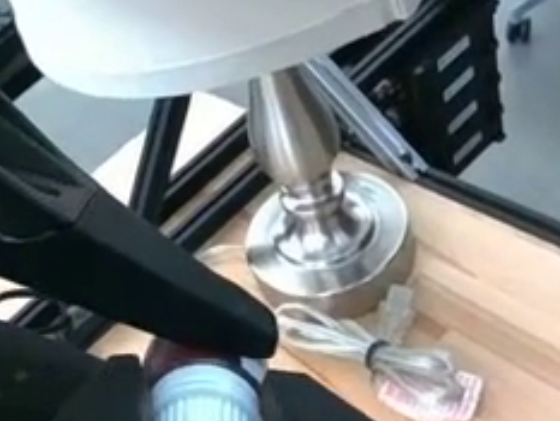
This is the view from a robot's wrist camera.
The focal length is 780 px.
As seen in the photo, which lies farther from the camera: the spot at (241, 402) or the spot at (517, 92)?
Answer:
the spot at (517, 92)
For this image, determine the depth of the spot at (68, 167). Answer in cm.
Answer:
12.2 centimeters
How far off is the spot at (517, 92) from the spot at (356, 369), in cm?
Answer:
154.5 centimeters
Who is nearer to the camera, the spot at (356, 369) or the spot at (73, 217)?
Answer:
the spot at (73, 217)
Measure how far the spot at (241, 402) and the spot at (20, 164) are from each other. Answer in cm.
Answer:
5.1 centimeters
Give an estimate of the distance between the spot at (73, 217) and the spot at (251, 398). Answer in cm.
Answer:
3.4 centimeters
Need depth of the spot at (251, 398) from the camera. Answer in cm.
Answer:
10.2 centimeters
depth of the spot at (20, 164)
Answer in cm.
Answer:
11.8 centimeters
